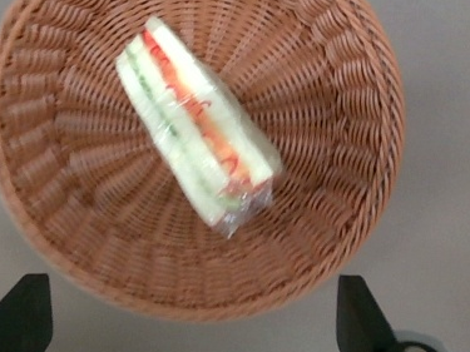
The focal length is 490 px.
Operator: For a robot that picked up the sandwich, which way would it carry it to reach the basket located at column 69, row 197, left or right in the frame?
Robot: Left.
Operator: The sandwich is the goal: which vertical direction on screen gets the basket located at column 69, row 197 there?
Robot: Up.
